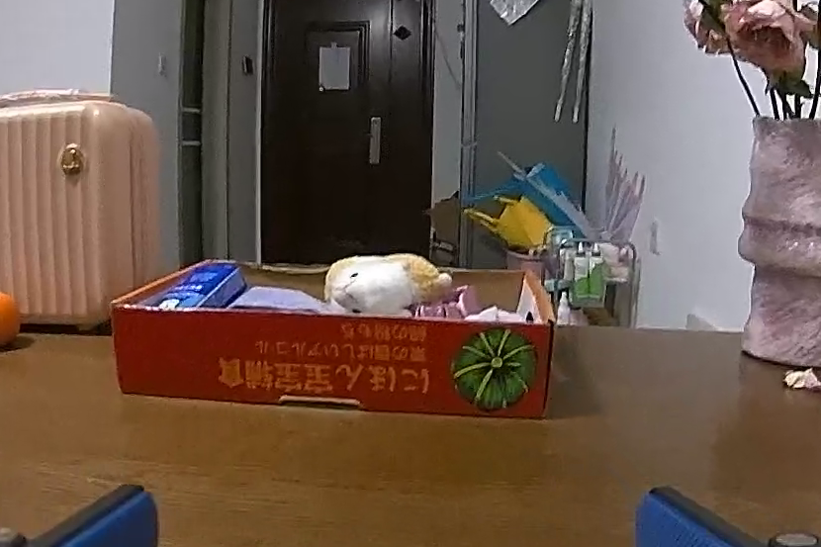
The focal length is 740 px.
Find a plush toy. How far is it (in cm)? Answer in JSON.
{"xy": [367, 286], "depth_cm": 56.4}
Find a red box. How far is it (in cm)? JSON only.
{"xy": [251, 357], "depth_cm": 52.4}
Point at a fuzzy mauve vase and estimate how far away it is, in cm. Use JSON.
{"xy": [801, 241], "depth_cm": 61.7}
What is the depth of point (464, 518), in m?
0.372
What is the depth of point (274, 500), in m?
0.387
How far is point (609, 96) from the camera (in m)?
2.612
